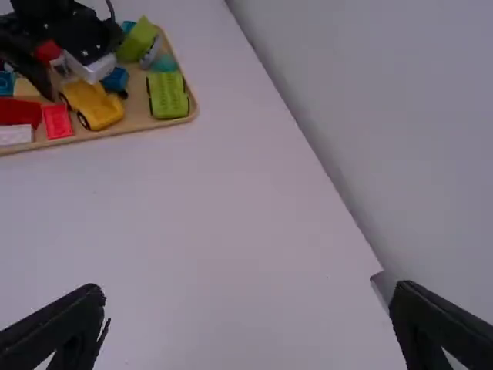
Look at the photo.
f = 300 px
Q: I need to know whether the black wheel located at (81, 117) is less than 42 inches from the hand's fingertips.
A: yes
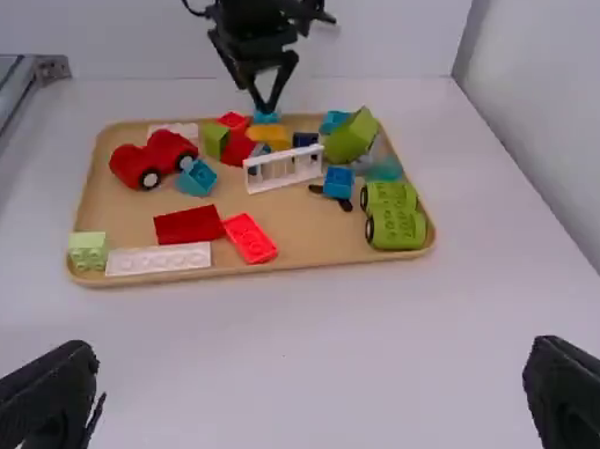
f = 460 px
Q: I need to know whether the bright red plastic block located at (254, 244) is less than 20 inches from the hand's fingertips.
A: yes
